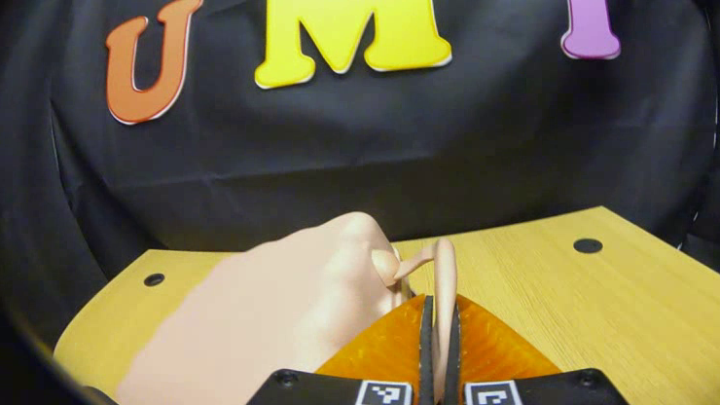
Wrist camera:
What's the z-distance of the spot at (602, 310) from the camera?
10.6 in
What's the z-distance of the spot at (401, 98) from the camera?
18.2 in
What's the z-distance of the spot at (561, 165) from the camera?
18.8 in
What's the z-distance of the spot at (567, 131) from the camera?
17.8 in
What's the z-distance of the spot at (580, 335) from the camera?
9.9 in
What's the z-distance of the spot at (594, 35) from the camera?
14.1 in
